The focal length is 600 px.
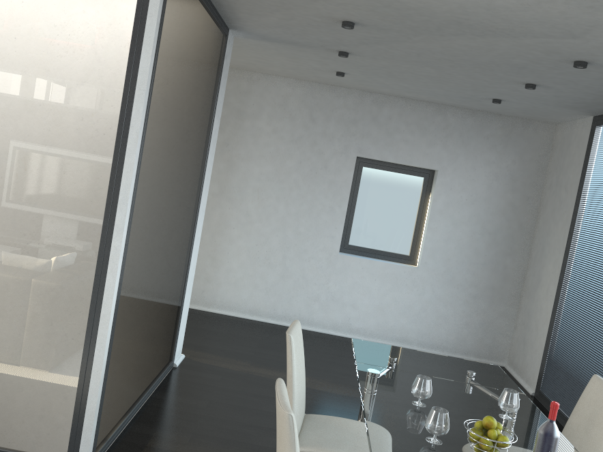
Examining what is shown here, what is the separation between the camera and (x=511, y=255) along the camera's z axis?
6636mm

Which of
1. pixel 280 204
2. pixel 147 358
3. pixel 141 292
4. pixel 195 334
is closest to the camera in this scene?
pixel 141 292

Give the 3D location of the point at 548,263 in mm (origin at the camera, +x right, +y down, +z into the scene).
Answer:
(2464, 374, 6050)

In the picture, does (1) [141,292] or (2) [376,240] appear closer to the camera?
(1) [141,292]

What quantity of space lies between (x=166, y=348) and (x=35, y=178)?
6.32ft

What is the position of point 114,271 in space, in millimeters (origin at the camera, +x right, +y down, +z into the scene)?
(-925, 226, 2987)

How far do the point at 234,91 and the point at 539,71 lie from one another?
134 inches

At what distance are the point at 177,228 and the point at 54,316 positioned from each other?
1.25 metres

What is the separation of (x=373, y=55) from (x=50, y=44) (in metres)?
2.53

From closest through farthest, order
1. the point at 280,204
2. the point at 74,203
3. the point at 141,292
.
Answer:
the point at 74,203 < the point at 141,292 < the point at 280,204

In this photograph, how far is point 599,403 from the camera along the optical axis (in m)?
2.95

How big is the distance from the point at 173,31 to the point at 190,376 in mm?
2686

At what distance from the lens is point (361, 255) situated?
690 cm

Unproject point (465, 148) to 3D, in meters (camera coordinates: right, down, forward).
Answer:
(1.78, -0.84, 6.56)

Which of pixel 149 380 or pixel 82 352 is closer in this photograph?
pixel 82 352

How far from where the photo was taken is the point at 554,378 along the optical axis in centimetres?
545

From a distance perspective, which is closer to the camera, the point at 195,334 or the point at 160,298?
the point at 160,298

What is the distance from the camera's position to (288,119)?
661 cm

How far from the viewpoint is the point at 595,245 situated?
5.16m

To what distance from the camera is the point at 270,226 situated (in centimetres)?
671

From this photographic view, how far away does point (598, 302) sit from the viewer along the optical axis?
4879 mm

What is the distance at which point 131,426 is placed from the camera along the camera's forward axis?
12.2 feet

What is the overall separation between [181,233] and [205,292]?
260cm
